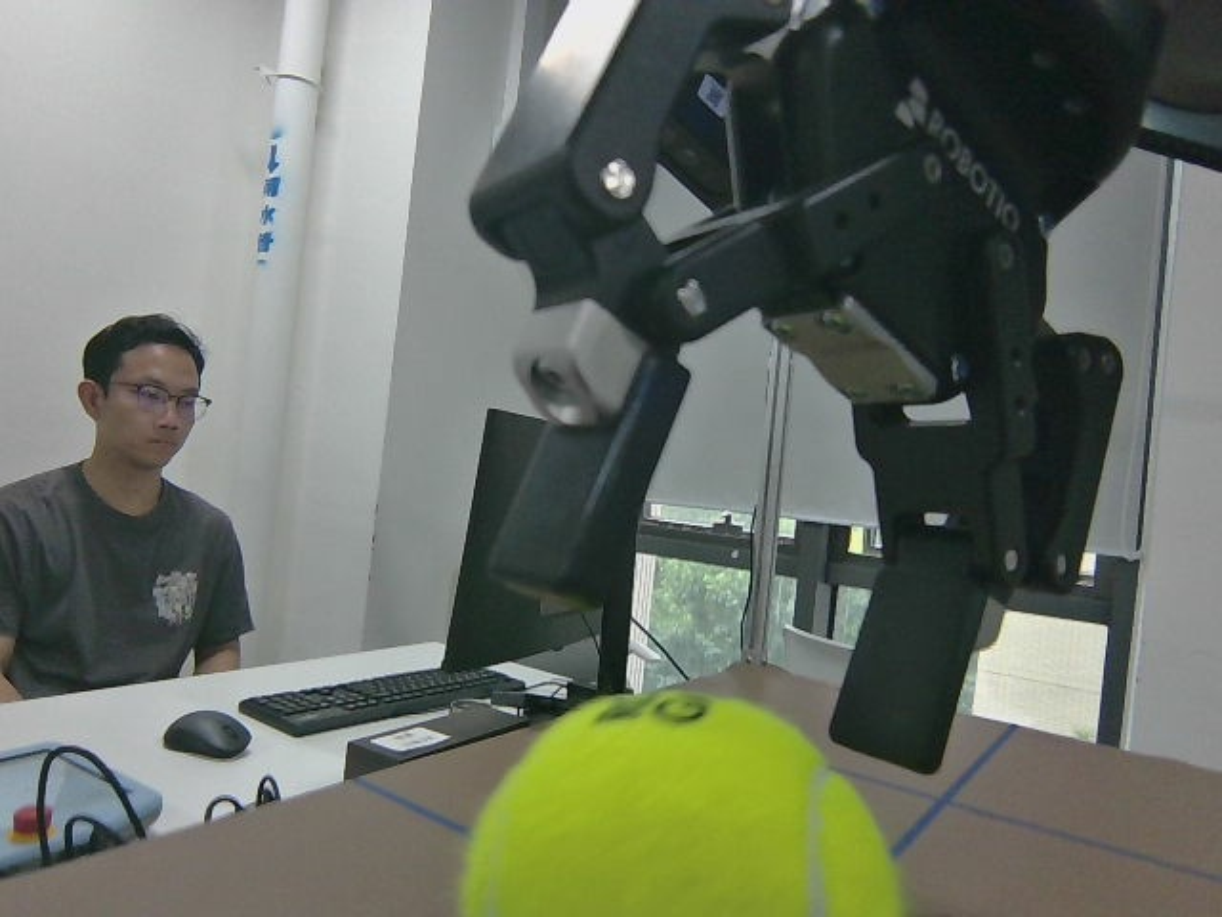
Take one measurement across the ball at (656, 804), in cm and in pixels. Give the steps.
True span ~ 5.4 cm
Endpoints: (487, 804), (863, 804)
Span in the image = 863 - 487 = 376 px
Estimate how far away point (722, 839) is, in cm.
11.1
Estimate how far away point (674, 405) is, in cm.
13.1
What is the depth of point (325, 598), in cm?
240.7
